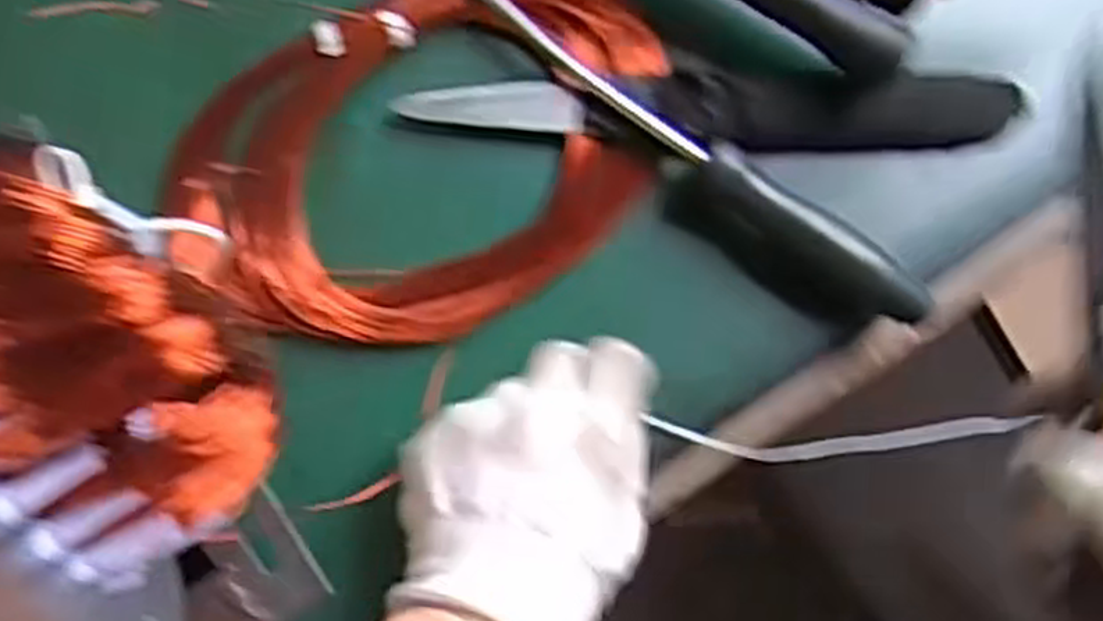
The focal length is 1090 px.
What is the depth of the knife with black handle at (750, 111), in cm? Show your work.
Opposite edges: (393, 103), (1019, 119)
Real size ≈ 23.0 cm
Apparent size = √((1019 − 393)² + (119 − 103)²) = 626 px
Depth = focal length × real size / apparent size = 1090 × 23.0 / 626 = 40.0 cm
